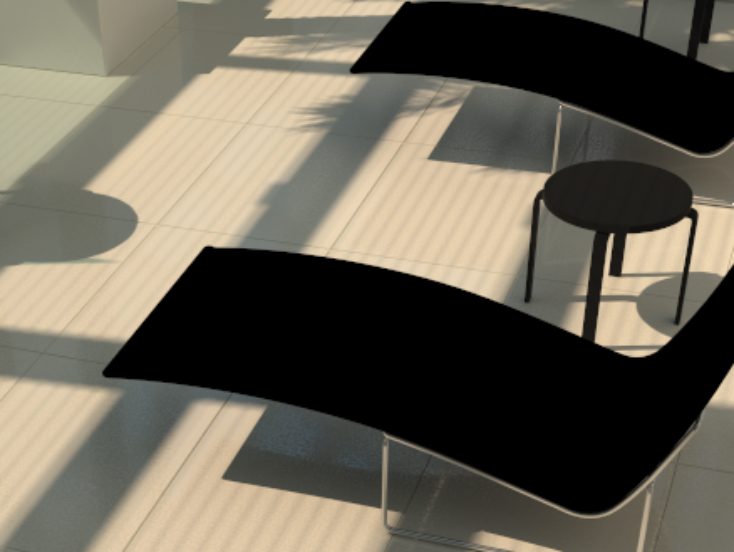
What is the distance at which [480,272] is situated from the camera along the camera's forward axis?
6.33 m

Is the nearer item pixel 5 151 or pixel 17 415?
pixel 17 415

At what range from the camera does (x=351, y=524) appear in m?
4.83

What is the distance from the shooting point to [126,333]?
19.4 feet

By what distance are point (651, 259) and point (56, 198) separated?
2.71 meters

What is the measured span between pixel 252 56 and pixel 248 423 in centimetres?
355

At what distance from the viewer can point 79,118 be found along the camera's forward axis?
7755mm

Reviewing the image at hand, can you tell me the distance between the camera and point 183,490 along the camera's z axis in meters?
4.99

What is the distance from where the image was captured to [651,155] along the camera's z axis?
7.31 metres

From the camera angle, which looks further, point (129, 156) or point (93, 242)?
point (129, 156)

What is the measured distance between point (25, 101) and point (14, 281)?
192cm

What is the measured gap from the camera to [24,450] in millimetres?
5196

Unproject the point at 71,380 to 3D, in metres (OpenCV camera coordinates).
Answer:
(-1.13, 0.39, 5.60)

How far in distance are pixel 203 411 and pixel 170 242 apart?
135 cm

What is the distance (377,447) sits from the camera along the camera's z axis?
5.22 m

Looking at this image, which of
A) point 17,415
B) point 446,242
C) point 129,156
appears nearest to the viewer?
point 17,415

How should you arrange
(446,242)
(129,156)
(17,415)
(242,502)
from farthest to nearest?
(129,156)
(446,242)
(17,415)
(242,502)

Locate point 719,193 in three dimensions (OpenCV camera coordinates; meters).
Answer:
(1.58, -0.34, 6.96)

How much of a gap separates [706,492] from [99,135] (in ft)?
12.6

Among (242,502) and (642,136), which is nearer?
(242,502)

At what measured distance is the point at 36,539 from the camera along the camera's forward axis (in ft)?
15.6

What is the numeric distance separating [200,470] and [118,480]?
29cm

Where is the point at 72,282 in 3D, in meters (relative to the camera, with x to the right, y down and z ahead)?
(-1.25, 0.03, 6.26)
